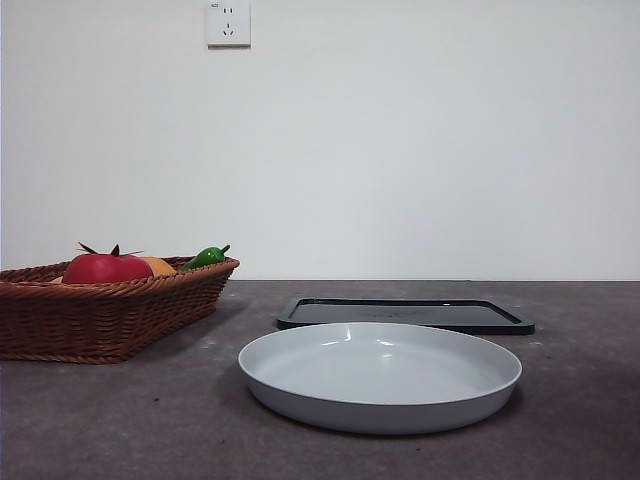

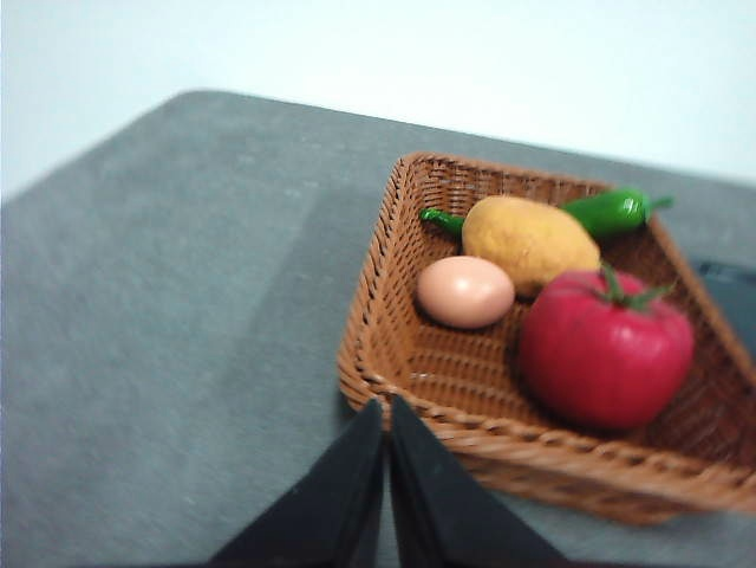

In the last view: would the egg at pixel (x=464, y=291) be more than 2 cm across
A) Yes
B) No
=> A)
